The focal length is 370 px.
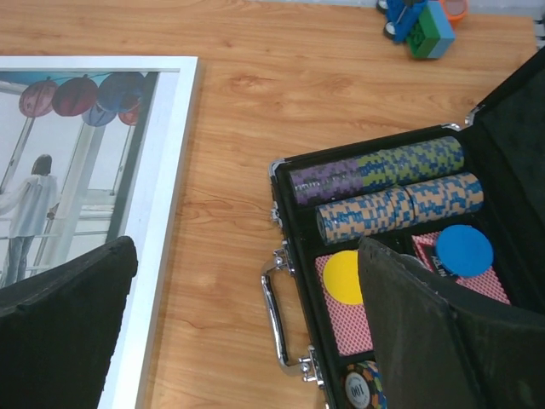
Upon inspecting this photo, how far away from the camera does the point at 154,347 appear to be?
0.343m

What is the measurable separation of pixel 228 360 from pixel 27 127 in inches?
14.71

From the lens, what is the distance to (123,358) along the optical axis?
0.329 meters

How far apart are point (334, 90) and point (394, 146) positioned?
0.123 meters

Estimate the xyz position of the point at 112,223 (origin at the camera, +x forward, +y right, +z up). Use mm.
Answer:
(385, -172, -21)

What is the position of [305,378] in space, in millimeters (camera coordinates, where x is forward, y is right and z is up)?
(304, 27, -145)

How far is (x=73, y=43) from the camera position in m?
0.507

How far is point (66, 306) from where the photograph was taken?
0.093 m

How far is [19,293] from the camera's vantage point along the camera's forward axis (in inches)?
3.36

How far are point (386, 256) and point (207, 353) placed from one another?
27.2cm

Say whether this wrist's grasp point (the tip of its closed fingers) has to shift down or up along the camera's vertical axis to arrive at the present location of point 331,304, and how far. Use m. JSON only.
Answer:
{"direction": "down", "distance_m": 0.074}

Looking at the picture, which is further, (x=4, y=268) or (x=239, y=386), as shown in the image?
(x=4, y=268)

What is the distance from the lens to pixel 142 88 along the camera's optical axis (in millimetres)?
457

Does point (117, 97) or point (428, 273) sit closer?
point (428, 273)

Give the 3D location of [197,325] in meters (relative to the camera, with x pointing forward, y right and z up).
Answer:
(0.350, -0.073, -0.117)

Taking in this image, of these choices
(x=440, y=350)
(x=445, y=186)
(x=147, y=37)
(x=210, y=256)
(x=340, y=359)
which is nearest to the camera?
(x=440, y=350)

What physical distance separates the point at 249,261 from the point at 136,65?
0.971ft

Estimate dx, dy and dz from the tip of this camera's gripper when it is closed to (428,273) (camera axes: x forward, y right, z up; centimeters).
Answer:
(-4.7, 5.5, -0.2)

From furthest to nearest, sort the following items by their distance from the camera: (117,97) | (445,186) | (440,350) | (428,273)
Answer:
(117,97) > (445,186) > (428,273) > (440,350)

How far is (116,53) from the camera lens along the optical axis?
0.497 meters

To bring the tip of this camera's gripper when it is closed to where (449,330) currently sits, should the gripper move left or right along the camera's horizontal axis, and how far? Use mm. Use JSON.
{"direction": "right", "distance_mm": 49}

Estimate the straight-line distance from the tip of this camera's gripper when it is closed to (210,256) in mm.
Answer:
238

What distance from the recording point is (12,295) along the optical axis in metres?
0.084

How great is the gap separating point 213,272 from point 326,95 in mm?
255

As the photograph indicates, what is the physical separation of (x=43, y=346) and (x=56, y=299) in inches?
0.44

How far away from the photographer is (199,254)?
0.379 meters

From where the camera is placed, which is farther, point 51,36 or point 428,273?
point 51,36
